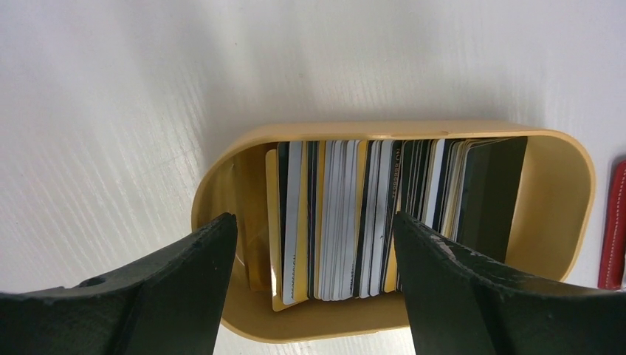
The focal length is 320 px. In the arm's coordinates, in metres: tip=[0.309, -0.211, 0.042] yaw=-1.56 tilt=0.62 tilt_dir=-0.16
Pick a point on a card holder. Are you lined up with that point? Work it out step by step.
Card holder: at (557, 169)
Where the gripper would land, going straight down: (313, 217)
Error right in the image ≈ 0.127 m
Error up in the image ≈ 0.018 m
Image right, in the arm's axes = (cos(yaw), sin(yaw)) = (cos(-1.56), sin(-1.56)) = (0.011, -1.000)
Image up, in the arm's axes = (-sin(yaw), cos(yaw)) = (1.000, 0.011)
Move = error right · image right + error up · image up = 0.127 · (0.011, -1.000) + 0.018 · (1.000, 0.011) = (0.019, -0.127) m
Target = tip + move = (0.309, -0.211) + (0.019, -0.127) = (0.328, -0.338) m
Distance to move = √(0.019² + (-0.127)²) = 0.128 m
Lined up (within 0.02 m)? 0.128 ≥ 0.02, so no
